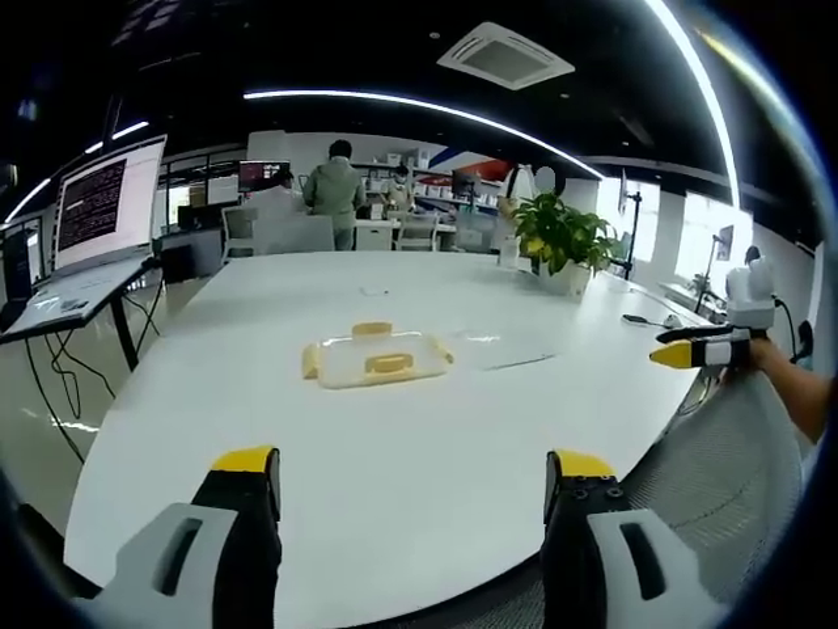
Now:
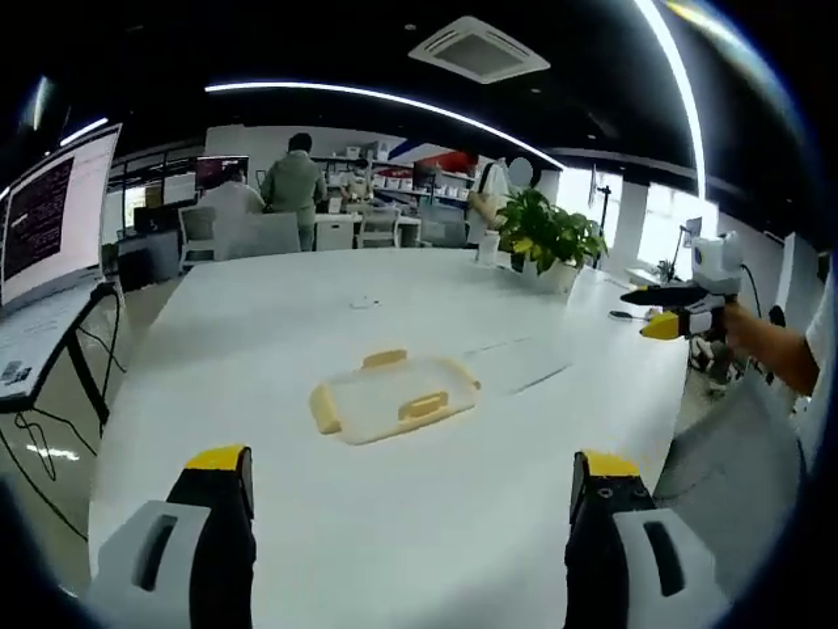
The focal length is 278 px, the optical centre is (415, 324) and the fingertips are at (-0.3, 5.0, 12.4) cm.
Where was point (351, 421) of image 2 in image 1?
[326, 370]
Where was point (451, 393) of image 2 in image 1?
[416, 357]
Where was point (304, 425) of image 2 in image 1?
[292, 373]
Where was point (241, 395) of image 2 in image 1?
[250, 353]
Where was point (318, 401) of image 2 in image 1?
[307, 355]
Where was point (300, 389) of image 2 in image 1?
[297, 349]
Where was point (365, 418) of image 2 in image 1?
[341, 370]
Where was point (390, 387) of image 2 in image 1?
[369, 349]
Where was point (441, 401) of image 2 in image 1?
[406, 362]
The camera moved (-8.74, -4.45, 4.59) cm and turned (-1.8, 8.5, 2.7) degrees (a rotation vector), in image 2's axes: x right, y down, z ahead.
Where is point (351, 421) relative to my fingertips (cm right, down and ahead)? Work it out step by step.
In image 1: (326, 370)
Lens distortion: small
Without the rotation = (326, 370) rotated by (1.8, -8.5, -2.7) degrees = (281, 369)
Parallax in x = 281 - 351 = -70 px
Pixels from centre = 281 - 415 = -134 px
Depth = (focal length * move right - pixels from centre * move ahead) / parallax = (278 * (-8.74) - (-134) * 4.59) / (-70) = (-2429.72 - (-615.06)) / (-70) = -1814.66 / (-70) = 25.9 cm
Right of the camera: about -6.4 cm
Down from the camera: about 9.6 cm
From the fingertips = (right, down, depth) - fingertips = (-6.4, 9.6, 25.9) - (-0.3, 5.0, 12.4) = (-6.1, 4.6, 13.5) cm
If I closed now, would that point be between the fingertips? no
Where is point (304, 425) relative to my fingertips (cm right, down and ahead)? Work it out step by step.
In image 1: (292, 373)
Lens distortion: small
Without the rotation = (292, 373) rotated by (1.8, -8.5, -2.7) degrees = (242, 375)
Parallax in x = 242 - 304 = -62 px
Pixels from centre = 242 - 415 = -173 px
Depth = (focal length * move right - pixels from centre * move ahead) / parallax = (278 * (-8.74) - (-173) * 4.59) / (-62) = (-2429.72 - (-794.07)) / (-62) = -1635.65 / (-62) = 26.4 cm
Right of the camera: about -11.8 cm
Down from the camera: about 10.7 cm
From the fingertips = (right, down, depth) - fingertips = (-11.8, 10.7, 26.4) - (-0.3, 5.0, 12.4) = (-11.5, 5.7, 14.0) cm
If I closed now, would that point be between the fingertips? no
